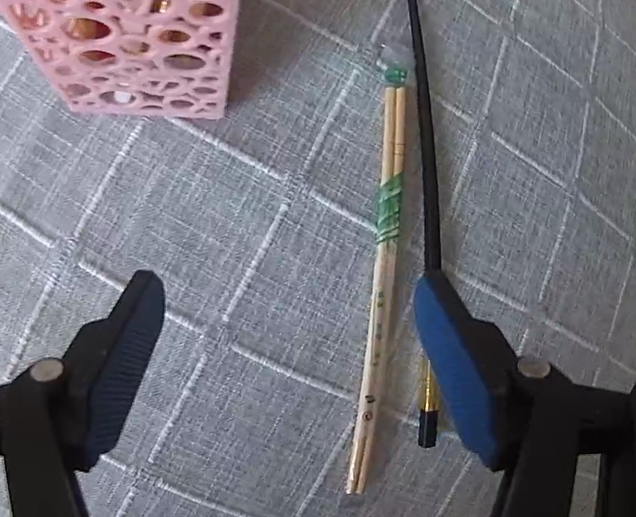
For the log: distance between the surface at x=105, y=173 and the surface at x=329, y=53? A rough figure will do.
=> 12 cm
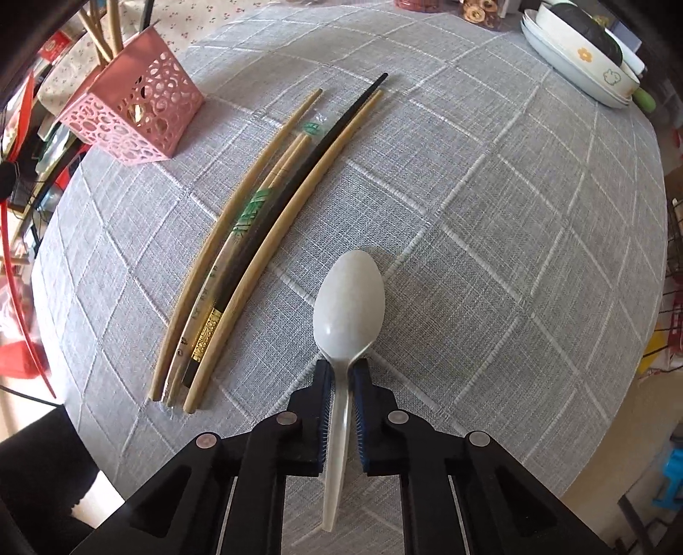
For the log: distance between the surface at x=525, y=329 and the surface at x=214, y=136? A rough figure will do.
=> 24 cm
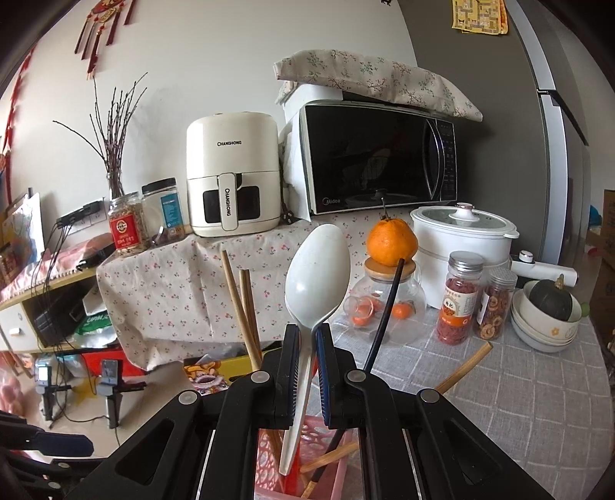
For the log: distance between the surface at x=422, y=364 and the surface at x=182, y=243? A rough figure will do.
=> 53 cm
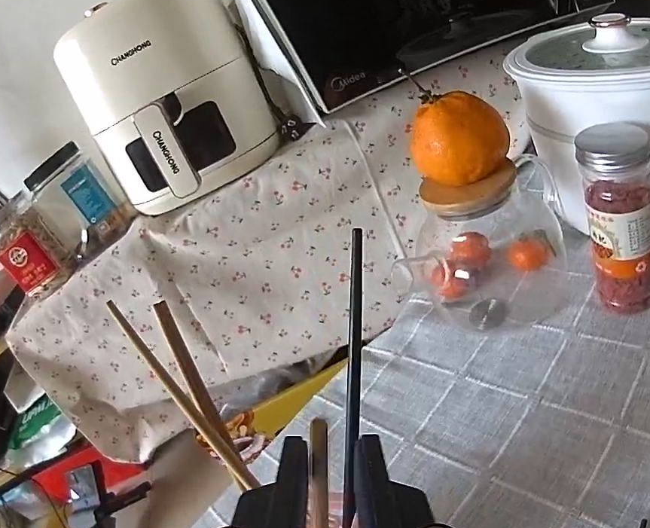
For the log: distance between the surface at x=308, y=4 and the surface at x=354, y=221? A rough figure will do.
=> 29 cm
